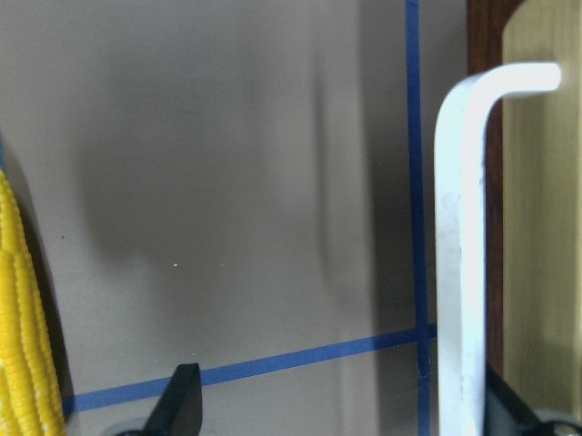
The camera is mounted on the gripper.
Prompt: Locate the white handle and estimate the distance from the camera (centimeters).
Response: (458, 272), 12.4 centimetres

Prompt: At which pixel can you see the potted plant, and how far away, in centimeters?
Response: Not in the image

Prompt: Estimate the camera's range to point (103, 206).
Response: 22.4 centimetres

